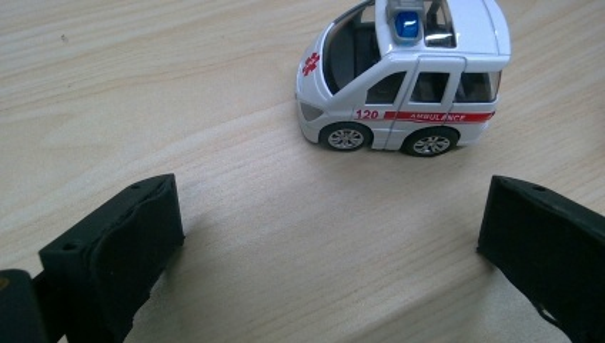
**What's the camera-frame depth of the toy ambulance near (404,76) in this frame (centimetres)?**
8.2 cm.

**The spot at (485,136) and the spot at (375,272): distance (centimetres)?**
6.6 cm.

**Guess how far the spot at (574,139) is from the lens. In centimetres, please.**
11.2 cm.

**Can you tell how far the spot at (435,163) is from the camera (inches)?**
4.3 in.

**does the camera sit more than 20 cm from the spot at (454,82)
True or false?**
False.

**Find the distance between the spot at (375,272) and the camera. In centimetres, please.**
9.3 cm.

